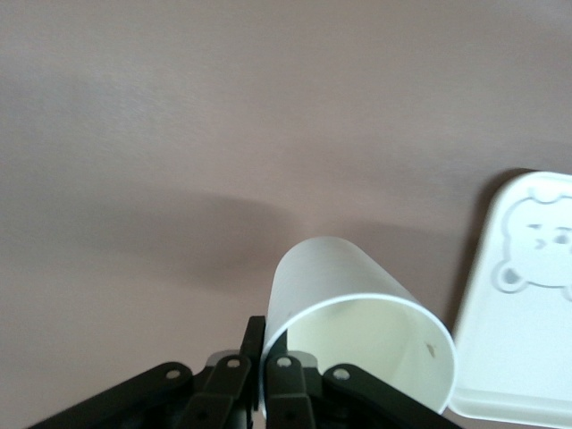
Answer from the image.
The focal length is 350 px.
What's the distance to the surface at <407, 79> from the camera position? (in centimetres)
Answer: 25.1 cm
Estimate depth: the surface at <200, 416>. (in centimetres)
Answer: 8.6 cm
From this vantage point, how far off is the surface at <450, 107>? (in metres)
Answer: 0.256 m
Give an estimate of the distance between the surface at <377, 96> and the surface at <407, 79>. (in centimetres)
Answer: 2.4 cm
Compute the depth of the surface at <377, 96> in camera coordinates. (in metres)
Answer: 0.253 m
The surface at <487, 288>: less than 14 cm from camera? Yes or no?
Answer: No
